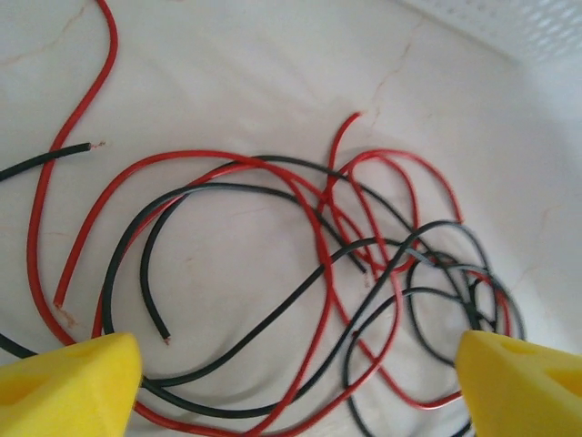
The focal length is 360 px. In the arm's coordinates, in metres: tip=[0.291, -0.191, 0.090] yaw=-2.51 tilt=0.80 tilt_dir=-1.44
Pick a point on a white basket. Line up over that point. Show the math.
White basket: pixel (532, 31)
Going straight down, the gripper lands at: (224, 332)
Offset right in the image: about 0.197 m
Offset up in the image: about 0.191 m
Image right, in the arm's axes = (cos(yaw), sin(yaw)) = (cos(-2.51), sin(-2.51)) = (-0.807, -0.590)
Image up, in the arm's axes = (-sin(yaw), cos(yaw)) = (0.590, -0.807)
Move = offset right * image right + offset up * image up = 0.197 * (-0.807, -0.590) + 0.191 * (0.590, -0.807) = (-0.046, -0.270) m
Goal = tip + move = (0.291, -0.191) + (-0.046, -0.270) = (0.245, -0.461) m
Length of the move = sqrt((-0.046)^2 + (-0.270)^2) = 0.274 m
Lined up before the move (within 0.02 m)? 0.274 >= 0.02, so no
